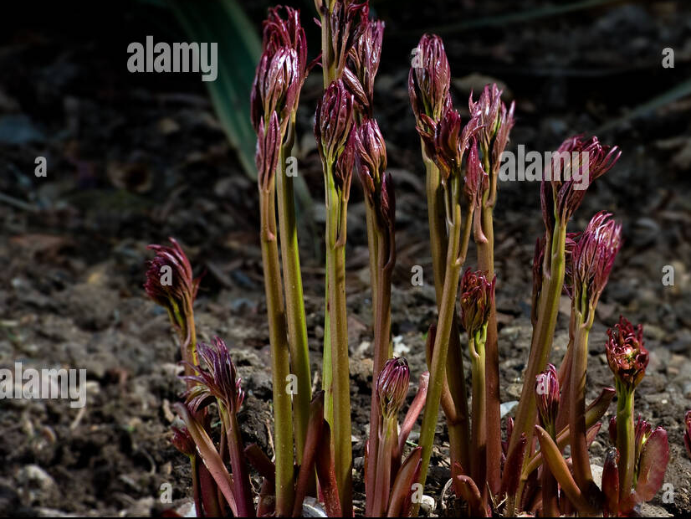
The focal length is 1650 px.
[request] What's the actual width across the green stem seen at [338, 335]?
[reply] approx. 0.3 in
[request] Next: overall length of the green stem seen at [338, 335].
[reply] approx. 5.4 in
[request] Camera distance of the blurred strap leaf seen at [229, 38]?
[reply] approx. 44.1 in
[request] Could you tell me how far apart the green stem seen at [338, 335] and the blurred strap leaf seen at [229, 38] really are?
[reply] approx. 19.7 in
